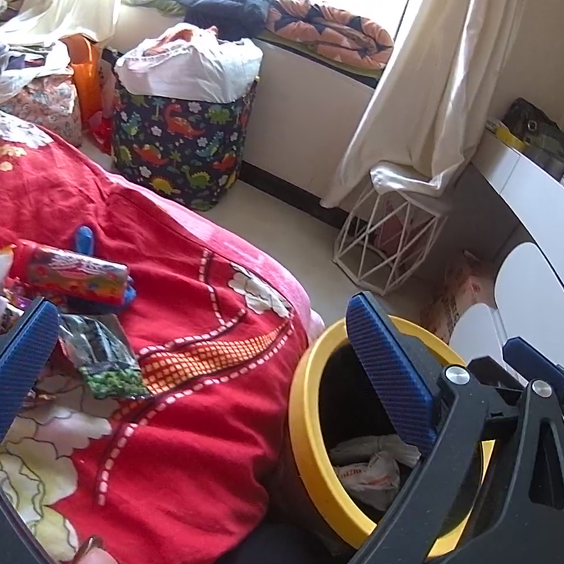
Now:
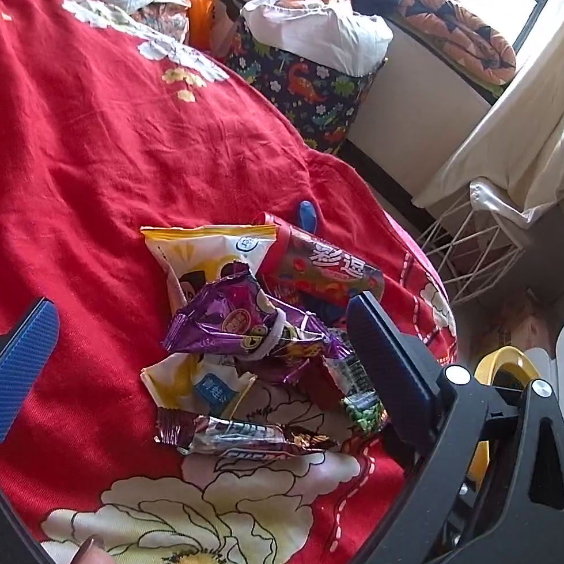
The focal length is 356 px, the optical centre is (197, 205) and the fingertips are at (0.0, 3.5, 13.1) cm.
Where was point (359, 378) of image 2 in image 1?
[98, 351]
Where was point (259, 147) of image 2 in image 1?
[56, 193]
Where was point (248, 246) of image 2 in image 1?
out of view
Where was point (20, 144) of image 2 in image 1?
out of view
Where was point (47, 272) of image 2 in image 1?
out of view
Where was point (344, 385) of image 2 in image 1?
[79, 357]
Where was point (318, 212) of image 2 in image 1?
[98, 232]
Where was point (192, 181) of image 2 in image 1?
out of view
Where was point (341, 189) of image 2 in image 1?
[125, 210]
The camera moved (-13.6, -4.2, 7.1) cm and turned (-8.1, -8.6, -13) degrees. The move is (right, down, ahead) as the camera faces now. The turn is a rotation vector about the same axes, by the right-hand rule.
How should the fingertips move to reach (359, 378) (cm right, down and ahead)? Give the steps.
In image 1: (98, 351)
Lens distortion: too large to triangulate
Depth ≈ 15.9 cm
Right of the camera ≈ 8.6 cm
Down from the camera ≈ 9.2 cm
From the fingertips = (right, down, depth) − fingertips = (8.6, 9.2, 15.9) − (0.0, 3.5, 13.1) = (8.6, 5.7, 2.8) cm
Between the fingers? no
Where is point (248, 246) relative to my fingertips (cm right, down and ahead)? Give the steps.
In image 1: out of view, so can't triangulate
Depth ≈ 16.7 cm
Right of the camera = (x − centre x) × depth ÷ focal length = (248 − 197) × 16.7 ÷ 356 = 2.4 cm
Down from the camera = (y − centre y) × depth ÷ focal length = (246 − 205) × 16.7 ÷ 356 = 1.9 cm
From the fingertips = (right, down, depth) − fingertips = (2.4, 1.9, 16.7) − (0.0, 3.5, 13.1) = (2.4, -1.6, 3.6) cm
Between the fingers? no
